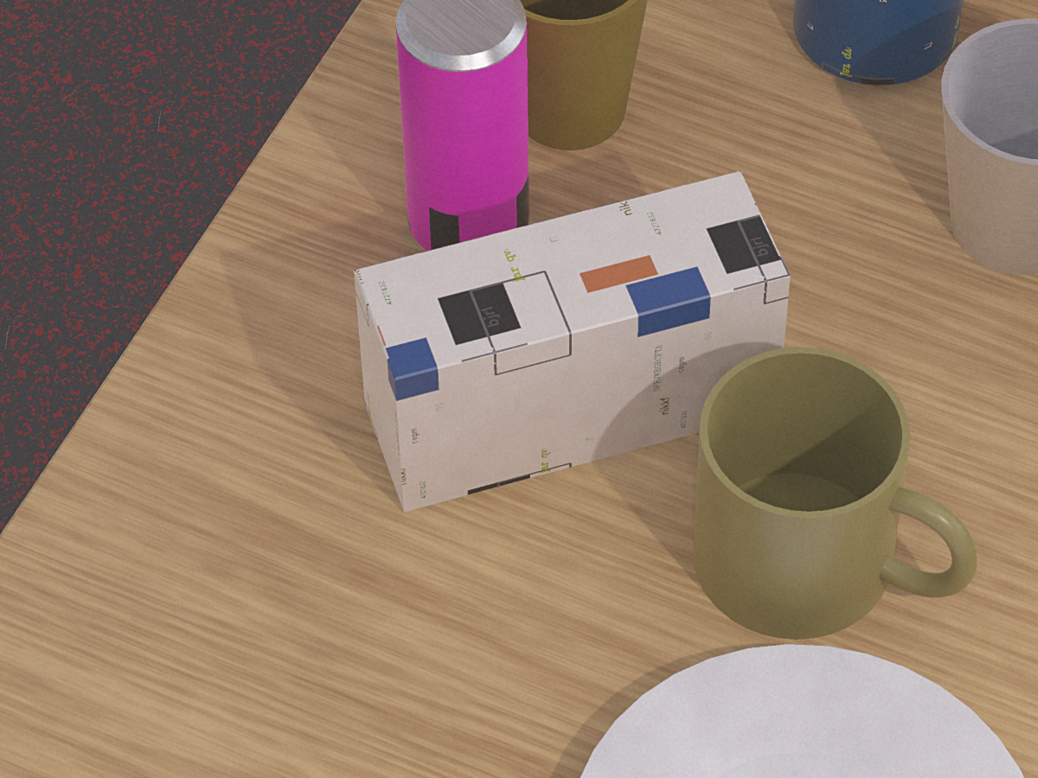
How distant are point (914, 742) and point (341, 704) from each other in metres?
0.225

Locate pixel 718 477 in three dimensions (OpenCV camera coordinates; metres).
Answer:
(0.076, 0.034, 1.272)

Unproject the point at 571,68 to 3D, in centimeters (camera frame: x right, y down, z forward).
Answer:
(2.2, -13.7, 142.9)

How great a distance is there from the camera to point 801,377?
132.0cm

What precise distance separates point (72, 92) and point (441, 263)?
139.3cm

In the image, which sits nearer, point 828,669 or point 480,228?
point 828,669

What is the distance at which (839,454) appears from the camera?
4.441 ft

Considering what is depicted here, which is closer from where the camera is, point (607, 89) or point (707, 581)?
point (707, 581)

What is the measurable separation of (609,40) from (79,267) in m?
1.207

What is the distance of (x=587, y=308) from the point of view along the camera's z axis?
1314mm

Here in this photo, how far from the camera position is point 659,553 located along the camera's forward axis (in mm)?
1356

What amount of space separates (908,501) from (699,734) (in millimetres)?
122

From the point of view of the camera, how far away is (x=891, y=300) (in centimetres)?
143.1

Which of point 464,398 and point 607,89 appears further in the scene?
point 607,89

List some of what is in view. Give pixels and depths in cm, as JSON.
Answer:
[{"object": "box", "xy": [564, 337], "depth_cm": 130.8}, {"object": "mug", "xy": [810, 462], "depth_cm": 136.6}]

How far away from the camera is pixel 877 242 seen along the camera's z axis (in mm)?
1450

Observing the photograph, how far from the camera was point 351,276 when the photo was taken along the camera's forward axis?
1443 mm

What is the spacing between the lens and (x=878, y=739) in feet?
4.242
